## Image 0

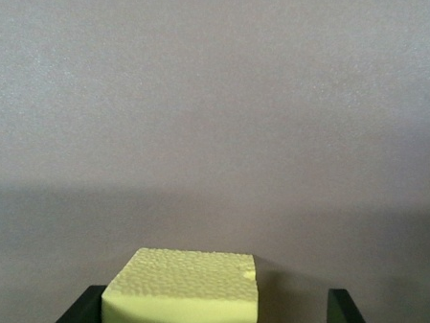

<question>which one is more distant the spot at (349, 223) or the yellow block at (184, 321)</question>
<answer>the spot at (349, 223)</answer>
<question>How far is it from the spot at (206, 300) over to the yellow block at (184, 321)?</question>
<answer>1.1 cm</answer>
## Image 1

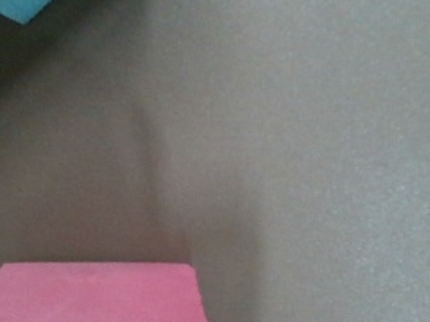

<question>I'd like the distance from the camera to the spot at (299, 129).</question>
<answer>17.1 cm</answer>
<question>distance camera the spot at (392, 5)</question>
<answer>16.7 cm</answer>
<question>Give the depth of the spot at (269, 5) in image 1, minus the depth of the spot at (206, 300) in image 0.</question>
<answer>3.4 cm</answer>
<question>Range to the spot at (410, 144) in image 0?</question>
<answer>18.2 cm</answer>
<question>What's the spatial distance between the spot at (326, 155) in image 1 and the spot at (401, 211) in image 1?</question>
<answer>2.7 cm</answer>
